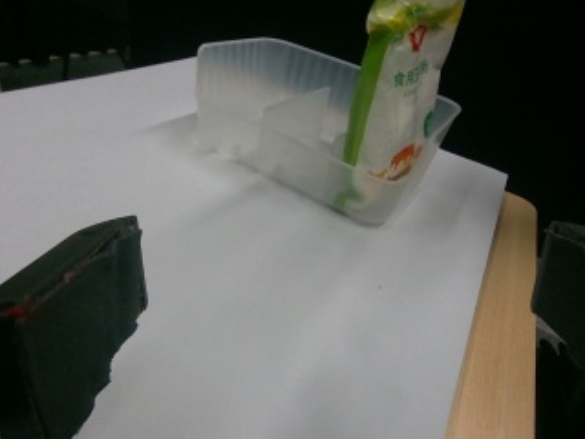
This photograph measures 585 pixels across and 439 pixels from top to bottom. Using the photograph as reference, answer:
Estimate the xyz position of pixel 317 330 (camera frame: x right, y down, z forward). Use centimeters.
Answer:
(1.5, 6.9, 24.6)

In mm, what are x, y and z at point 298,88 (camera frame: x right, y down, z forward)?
(8, -152, 461)

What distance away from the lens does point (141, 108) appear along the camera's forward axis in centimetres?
45.6

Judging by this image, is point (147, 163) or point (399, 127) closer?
point (399, 127)

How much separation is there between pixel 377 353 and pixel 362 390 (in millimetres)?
28

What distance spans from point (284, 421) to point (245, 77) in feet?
1.186

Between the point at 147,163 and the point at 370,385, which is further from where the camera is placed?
the point at 147,163

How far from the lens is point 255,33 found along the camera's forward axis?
115.1 centimetres

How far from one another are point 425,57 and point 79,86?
395mm

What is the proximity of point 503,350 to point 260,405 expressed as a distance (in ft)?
0.624

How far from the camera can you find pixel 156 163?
1.204 ft

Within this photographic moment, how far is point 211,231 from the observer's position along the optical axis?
30.3cm

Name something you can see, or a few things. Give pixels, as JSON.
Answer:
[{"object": "clear plastic container", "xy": [278, 117]}]

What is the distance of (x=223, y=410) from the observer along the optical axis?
0.196 m

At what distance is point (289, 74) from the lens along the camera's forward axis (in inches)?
18.08

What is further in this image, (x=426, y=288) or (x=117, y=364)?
(x=426, y=288)

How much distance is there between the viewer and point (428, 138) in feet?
1.068

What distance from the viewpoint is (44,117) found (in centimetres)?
39.6
